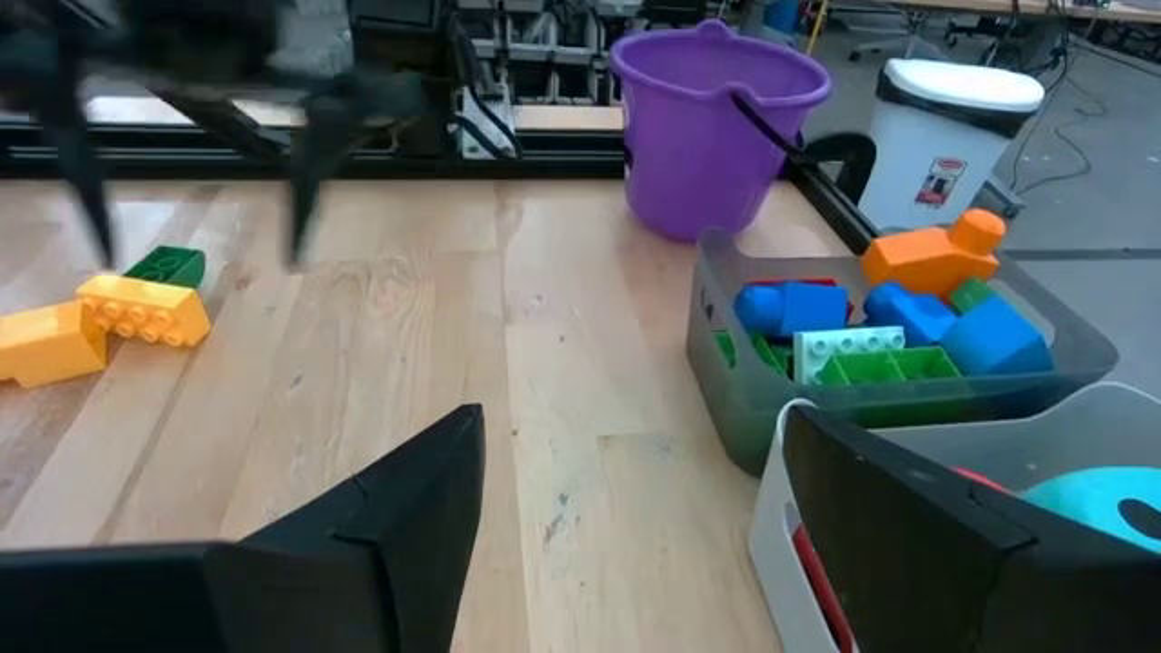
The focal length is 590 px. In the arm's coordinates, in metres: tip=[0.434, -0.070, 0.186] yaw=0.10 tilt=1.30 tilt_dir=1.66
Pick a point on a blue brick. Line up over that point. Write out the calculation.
Blue brick: at (993, 343)
Going straight down, the gripper lands: below the picture
Error right in the picture ≈ 0.194 m
Error up in the picture ≈ 0.151 m
Picture right, in the arm's axes = (cos(yaw), sin(yaw)) = (cos(0.10), sin(0.10)) = (0.995, 0.100)
Picture up, in the arm's axes = (-sin(yaw), cos(yaw)) = (-0.100, 0.995)
Move = error right * picture right + error up * picture up = 0.194 * (0.995, 0.100) + 0.151 * (-0.100, 0.995) = (0.178, 0.170) m
New position = tip + move = (0.434, -0.070) + (0.178, 0.170) = (0.612, 0.100) m
Length of the move = sqrt(0.178^2 + 0.170^2) = 0.246 m
Already lined up (within 0.02 m)? 0.246 >= 0.02, so no
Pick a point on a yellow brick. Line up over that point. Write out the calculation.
Yellow brick: at (151, 311)
Going straight down, the gripper lands: below the picture
Error right in the picture ≈ -0.254 m
Error up in the picture ≈ 0.200 m
Picture right, in the arm's axes = (cos(yaw), sin(yaw)) = (cos(0.10), sin(0.10)) = (0.995, 0.100)
Picture up, in the arm's axes = (-sin(yaw), cos(yaw)) = (-0.100, 0.995)
Move = error right * picture right + error up * picture up = -0.254 * (0.995, 0.100) + 0.200 * (-0.100, 0.995) = (-0.273, 0.174) m
New position = tip + move = (0.434, -0.070) + (-0.273, 0.174) = (0.161, 0.104) m
Length of the move = sqrt((-0.273)^2 + 0.174^2) = 0.324 m
Already lined up (within 0.02 m)? 0.324 >= 0.02, so no
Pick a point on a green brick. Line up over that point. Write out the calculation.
Green brick: at (171, 265)
Going straight down, the gripper lands: below the picture
Error right in the picture ≈ -0.275 m
Error up in the picture ≈ 0.256 m
Picture right, in the arm's axes = (cos(yaw), sin(yaw)) = (cos(0.10), sin(0.10)) = (0.995, 0.100)
Picture up, in the arm's axes = (-sin(yaw), cos(yaw)) = (-0.100, 0.995)
Move = error right * picture right + error up * picture up = -0.275 * (0.995, 0.100) + 0.256 * (-0.100, 0.995) = (-0.299, 0.227) m
New position = tip + move = (0.434, -0.070) + (-0.299, 0.227) = (0.135, 0.157) m
Length of the move = sqrt((-0.299)^2 + 0.227^2) = 0.375 m
Already lined up (within 0.02 m)? 0.375 >= 0.02, so no
